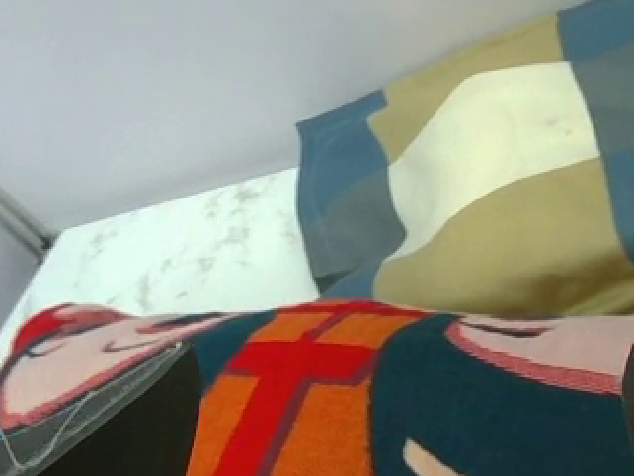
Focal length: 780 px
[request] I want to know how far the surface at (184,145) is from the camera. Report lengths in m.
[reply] About 0.954m
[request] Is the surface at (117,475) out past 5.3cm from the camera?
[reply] Yes
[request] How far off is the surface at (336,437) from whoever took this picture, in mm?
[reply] About 324mm
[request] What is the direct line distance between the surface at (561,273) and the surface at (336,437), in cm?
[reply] About 24.5cm
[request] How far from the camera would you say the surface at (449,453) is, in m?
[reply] About 0.289m
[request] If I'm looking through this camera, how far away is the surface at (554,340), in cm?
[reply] About 31.7cm
